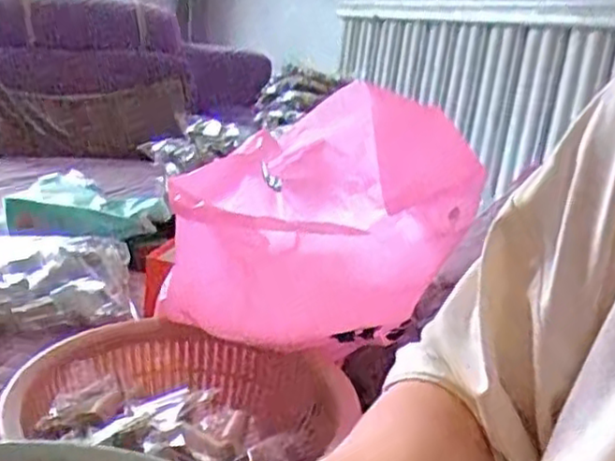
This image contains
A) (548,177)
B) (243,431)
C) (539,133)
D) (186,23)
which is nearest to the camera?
(548,177)

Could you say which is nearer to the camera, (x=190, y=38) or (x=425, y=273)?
(x=425, y=273)

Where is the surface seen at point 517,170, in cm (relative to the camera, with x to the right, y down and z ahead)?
(38.4, -11.0, 135.4)

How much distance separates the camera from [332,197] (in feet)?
2.33

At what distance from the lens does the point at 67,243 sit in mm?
1002

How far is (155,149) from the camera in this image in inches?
57.24

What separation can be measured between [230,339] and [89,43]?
1340 millimetres

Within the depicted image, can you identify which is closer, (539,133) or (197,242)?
(197,242)

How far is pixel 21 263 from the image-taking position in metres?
0.95

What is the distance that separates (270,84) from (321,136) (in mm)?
1139

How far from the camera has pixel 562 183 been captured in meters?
0.29

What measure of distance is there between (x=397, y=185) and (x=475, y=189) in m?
0.08

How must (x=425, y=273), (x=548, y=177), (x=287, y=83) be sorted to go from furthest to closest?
1. (x=287, y=83)
2. (x=425, y=273)
3. (x=548, y=177)

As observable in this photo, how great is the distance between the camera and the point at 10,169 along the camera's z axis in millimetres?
1580

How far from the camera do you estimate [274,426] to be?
2.233 feet

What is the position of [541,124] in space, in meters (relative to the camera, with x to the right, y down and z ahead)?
(0.415, -0.188, 1.316)

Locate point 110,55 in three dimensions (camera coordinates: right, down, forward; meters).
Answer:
(-0.531, -0.474, 1.879)

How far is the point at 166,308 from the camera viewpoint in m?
0.68

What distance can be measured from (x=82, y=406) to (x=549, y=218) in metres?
0.39

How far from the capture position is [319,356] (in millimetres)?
673

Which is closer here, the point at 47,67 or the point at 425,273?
the point at 425,273

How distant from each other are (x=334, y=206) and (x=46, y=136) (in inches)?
65.67

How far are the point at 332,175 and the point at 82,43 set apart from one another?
1.28m
